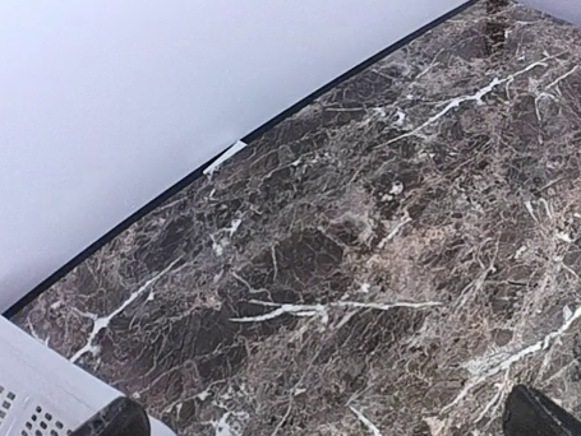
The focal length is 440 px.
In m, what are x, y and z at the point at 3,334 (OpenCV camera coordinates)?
(-0.209, 0.087, 0.265)

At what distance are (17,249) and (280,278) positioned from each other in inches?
11.33

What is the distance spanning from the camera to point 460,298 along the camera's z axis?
1.069ft

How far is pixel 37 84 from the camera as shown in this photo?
0.34 meters

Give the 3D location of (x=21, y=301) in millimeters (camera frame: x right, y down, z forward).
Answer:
(-311, 100, 437)

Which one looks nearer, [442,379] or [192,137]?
[442,379]

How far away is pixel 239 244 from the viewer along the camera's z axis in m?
0.41

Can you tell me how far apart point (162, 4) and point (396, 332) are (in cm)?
35.9

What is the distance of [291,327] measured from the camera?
0.34 metres

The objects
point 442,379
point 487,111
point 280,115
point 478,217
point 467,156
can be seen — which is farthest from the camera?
point 280,115

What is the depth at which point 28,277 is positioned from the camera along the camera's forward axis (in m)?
0.43

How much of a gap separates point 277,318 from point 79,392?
171mm

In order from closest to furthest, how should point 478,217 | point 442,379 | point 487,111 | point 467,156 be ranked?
point 442,379 → point 478,217 → point 467,156 → point 487,111

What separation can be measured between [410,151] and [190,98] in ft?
0.79

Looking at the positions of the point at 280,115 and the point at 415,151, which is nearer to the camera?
the point at 415,151

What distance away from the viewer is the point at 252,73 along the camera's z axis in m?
0.48

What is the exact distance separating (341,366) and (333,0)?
417 mm

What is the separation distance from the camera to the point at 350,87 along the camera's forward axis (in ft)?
1.71

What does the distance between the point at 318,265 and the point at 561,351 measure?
212 mm

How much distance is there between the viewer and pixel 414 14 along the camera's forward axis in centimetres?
59.0

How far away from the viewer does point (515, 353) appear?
286 mm

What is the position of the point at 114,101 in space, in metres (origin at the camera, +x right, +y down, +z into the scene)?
(-0.175, -0.112, 0.398)

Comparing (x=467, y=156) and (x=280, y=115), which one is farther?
(x=280, y=115)
